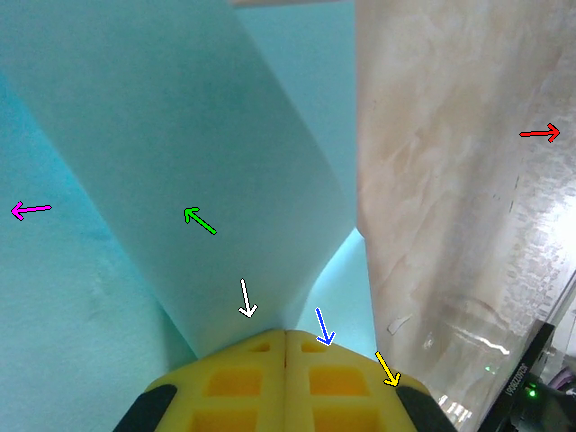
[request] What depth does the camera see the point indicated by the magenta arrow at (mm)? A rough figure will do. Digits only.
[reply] 49
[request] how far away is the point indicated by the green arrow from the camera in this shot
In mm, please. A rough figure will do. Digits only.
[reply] 68
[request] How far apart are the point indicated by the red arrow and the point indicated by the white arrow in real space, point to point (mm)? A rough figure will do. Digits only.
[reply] 241
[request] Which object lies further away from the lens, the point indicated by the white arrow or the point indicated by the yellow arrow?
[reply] point indicated by the white arrow
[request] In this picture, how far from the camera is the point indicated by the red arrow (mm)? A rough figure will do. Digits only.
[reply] 222
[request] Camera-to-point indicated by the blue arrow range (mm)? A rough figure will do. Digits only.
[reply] 82
